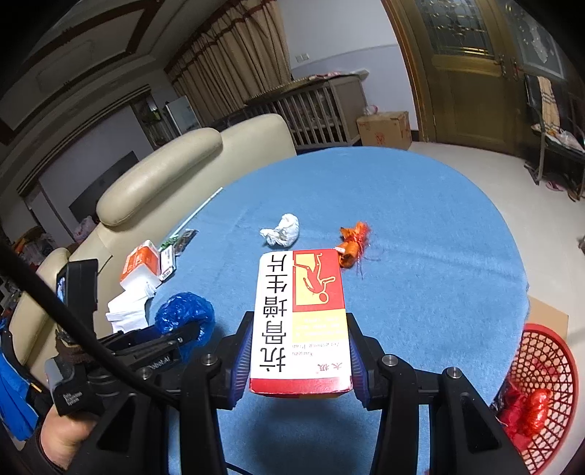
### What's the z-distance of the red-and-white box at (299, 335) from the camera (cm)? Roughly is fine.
~10 centimetres

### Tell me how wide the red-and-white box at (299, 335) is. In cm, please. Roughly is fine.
~4 centimetres

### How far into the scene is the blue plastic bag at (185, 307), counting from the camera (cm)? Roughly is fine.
~21 centimetres

